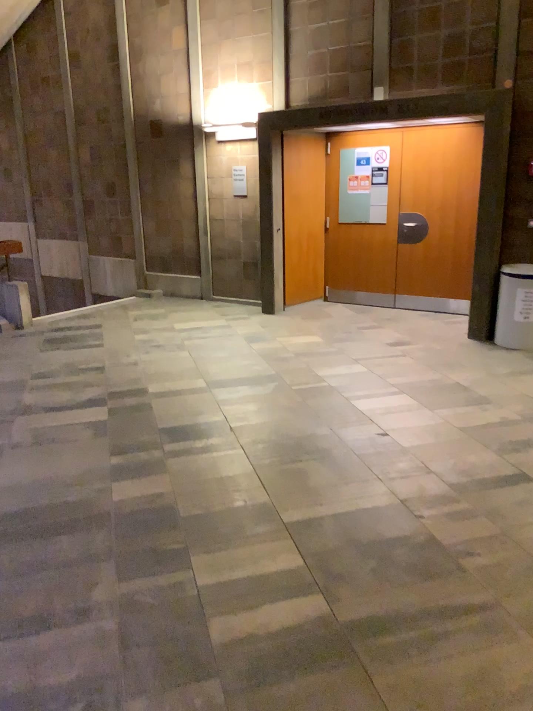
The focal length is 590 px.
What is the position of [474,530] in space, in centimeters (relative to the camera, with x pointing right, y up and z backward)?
(92, -81, -260)

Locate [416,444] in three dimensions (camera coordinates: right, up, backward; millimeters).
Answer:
(890, -569, -3475)

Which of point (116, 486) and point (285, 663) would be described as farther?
point (116, 486)

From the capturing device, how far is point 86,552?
2.50 metres

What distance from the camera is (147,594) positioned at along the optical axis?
224 centimetres

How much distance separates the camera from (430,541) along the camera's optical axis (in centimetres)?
254

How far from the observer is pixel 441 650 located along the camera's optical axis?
1.95 meters

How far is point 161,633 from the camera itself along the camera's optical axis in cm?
205

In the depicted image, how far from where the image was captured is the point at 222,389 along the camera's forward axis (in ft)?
14.4

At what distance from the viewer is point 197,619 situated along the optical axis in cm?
211

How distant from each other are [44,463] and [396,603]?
2.10 metres

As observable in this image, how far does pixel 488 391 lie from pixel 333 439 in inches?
58.2

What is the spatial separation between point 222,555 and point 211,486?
0.59 meters

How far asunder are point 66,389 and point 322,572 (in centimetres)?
284

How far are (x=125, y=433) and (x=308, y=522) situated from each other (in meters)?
1.48

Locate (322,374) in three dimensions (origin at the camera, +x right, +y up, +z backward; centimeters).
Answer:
(45, -22, -472)

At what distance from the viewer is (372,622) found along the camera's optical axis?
208cm

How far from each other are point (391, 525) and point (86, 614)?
1.34m

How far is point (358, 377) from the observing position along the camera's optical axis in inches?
184
